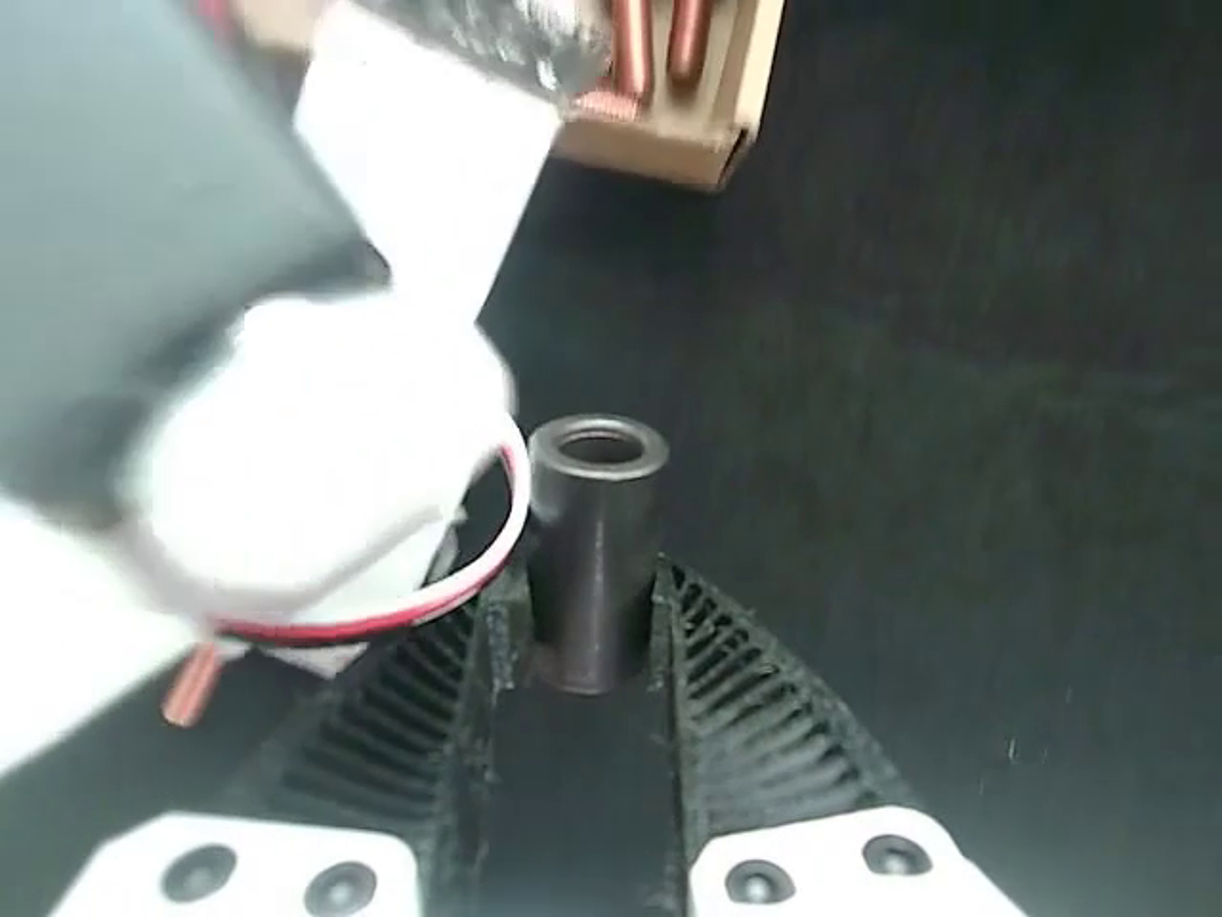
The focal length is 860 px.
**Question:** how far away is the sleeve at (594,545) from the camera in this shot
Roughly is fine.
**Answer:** Depth: 12 cm.

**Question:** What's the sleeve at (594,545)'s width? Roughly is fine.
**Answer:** Just about 2 cm.

